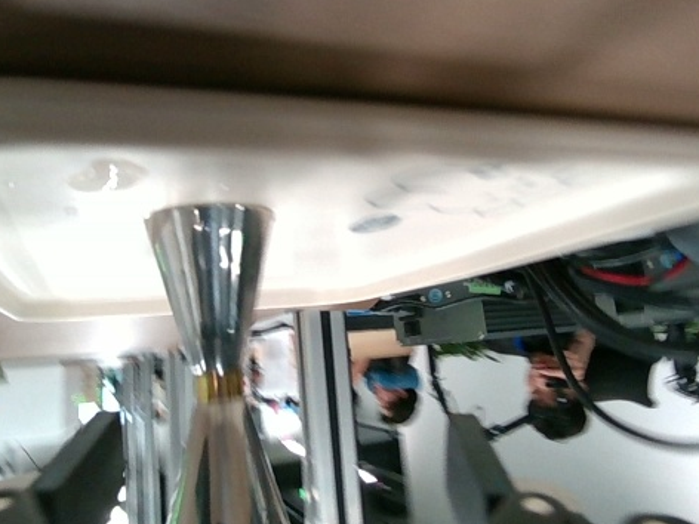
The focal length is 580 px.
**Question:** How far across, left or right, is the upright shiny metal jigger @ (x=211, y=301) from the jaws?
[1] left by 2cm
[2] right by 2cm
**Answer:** 1

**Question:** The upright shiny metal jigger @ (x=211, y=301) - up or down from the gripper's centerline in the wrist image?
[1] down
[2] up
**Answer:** 2

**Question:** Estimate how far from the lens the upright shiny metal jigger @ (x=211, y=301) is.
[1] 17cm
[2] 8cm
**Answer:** 1

